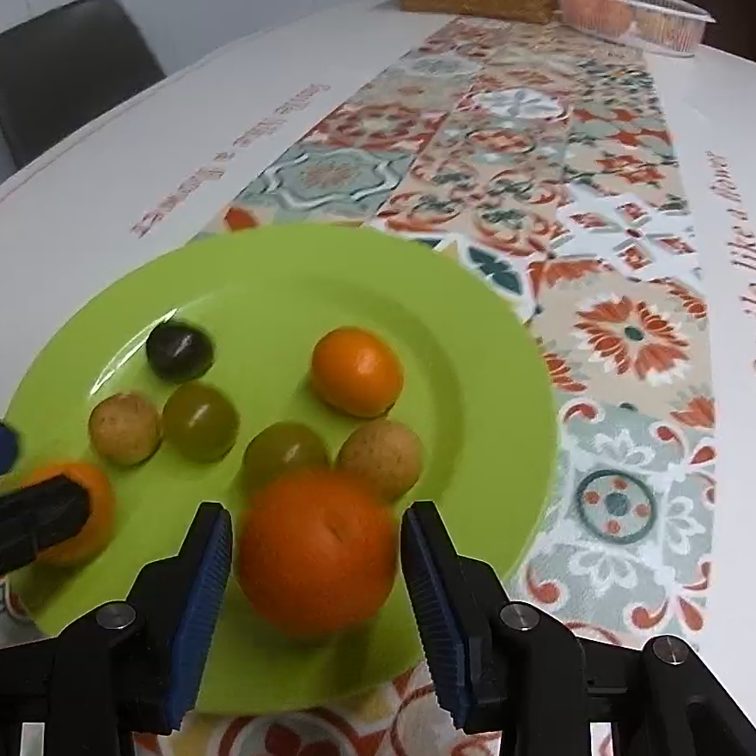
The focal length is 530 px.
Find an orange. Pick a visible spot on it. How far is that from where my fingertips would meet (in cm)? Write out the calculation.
Where the fingertips would meet: pixel (321, 519), depth ≈ 12.9 cm
Orange: pixel (320, 543), depth ≈ 10.1 cm
Ahead = object depth - fingertip depth = 10.1 - 12.9 = -2.8 cm
Right of the fingertips ≈ 0.0 cm
Down from the fingertips ≈ -0.3 cm
Total distance = √(ahead² + right² + down²) = √((-2.8)² + 0.0² + (-0.3)²) = 2.8 cm
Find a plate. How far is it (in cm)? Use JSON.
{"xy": [267, 291], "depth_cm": 24.5}
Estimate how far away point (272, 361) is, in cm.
22.2
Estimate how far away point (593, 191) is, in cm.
29.4
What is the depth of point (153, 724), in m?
0.060
